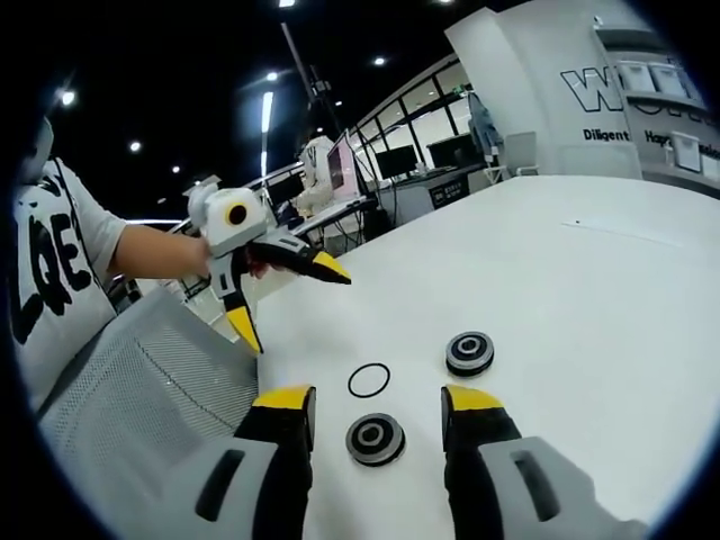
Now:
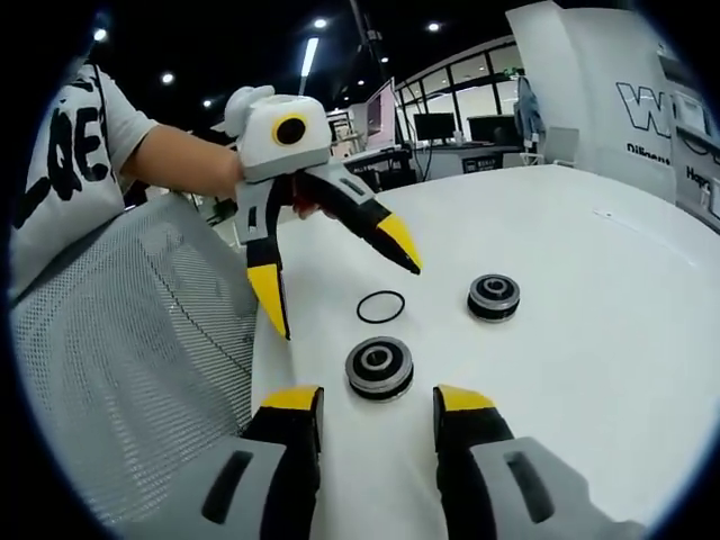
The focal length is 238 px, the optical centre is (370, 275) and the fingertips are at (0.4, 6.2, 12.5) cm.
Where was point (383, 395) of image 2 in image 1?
[382, 462]
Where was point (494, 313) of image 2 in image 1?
[471, 371]
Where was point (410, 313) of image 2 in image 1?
[395, 381]
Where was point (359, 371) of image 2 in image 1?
[358, 447]
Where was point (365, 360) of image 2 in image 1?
[361, 437]
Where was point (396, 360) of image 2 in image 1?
[387, 434]
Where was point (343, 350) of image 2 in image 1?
[342, 425]
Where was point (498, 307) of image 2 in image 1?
[475, 365]
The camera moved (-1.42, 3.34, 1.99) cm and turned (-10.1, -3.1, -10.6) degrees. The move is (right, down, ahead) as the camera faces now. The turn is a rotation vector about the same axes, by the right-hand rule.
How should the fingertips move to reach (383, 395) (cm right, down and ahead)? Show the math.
Match in image 1: (382, 462)
Lens distortion: too large to triangulate
Depth: about 12.6 cm
Right of the camera: about 0.7 cm
Down from the camera: about 7.0 cm
Offset = (right, down, depth) - fingertips = (0.7, 7.0, 12.6) - (0.4, 6.2, 12.5) = (0.3, 0.8, 0.1) cm
Between the fingers? yes
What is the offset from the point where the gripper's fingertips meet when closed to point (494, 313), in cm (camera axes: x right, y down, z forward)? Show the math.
Match in image 1: (471, 371)
Lens distortion: too large to triangulate
Depth: about 15.7 cm
Right of the camera: about 9.1 cm
Down from the camera: about 2.8 cm
Offset = (right, down, depth) - fingertips = (9.1, 2.8, 15.7) - (0.4, 6.2, 12.5) = (8.7, -3.4, 3.2) cm
Between the fingers? no
